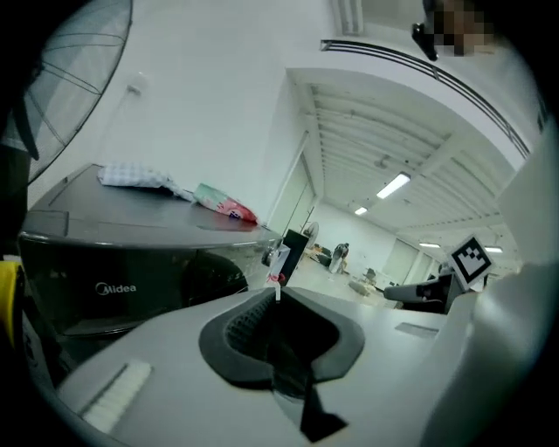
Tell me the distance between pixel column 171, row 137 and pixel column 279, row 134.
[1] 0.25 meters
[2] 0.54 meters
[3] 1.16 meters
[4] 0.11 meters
3
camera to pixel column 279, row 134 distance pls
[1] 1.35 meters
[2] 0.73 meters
1
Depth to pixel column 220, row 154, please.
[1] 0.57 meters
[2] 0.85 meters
2
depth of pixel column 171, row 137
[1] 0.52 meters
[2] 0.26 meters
1
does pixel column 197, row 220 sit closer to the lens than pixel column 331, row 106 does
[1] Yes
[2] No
1
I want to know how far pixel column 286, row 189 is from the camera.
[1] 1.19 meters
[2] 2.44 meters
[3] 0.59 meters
2
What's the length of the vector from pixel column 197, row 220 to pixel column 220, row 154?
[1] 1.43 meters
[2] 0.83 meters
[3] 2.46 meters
2
